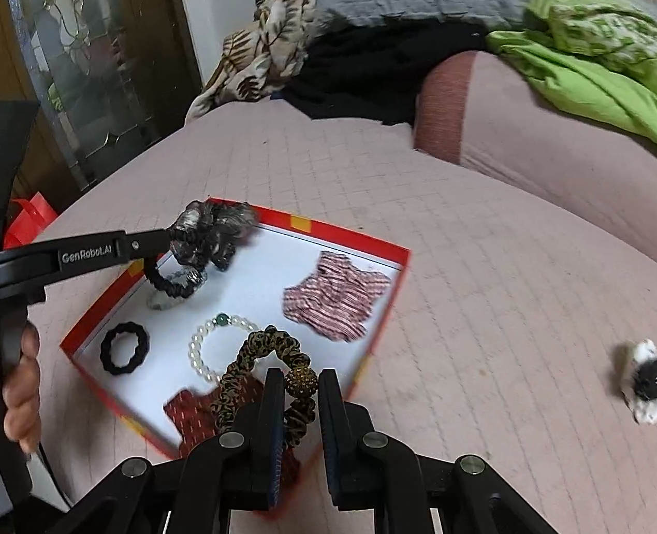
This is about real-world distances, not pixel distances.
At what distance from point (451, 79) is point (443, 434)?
56.4 cm

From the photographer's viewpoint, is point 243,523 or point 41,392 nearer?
point 243,523

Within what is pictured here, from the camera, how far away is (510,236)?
371 mm

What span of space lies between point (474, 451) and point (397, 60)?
0.651 meters

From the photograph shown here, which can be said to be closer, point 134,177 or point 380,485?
point 380,485

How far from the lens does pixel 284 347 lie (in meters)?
0.131

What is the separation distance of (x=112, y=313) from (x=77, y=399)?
0.335 feet

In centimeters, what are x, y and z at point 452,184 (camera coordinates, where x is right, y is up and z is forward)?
(19.5, 13.2, 46.2)

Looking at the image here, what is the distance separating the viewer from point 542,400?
22.1 cm

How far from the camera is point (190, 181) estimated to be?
489mm

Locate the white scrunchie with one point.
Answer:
(655, 378)

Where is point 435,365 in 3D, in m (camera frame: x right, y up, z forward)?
(0.093, -0.083, 0.253)

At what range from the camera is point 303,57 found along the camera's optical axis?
655 millimetres

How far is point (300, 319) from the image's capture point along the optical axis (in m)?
0.271

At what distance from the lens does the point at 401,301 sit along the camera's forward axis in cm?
30.2

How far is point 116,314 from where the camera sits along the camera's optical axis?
282 millimetres

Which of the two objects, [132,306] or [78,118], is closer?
[132,306]

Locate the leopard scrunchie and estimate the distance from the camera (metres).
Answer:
(261, 352), 0.141 metres

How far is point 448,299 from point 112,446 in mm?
343
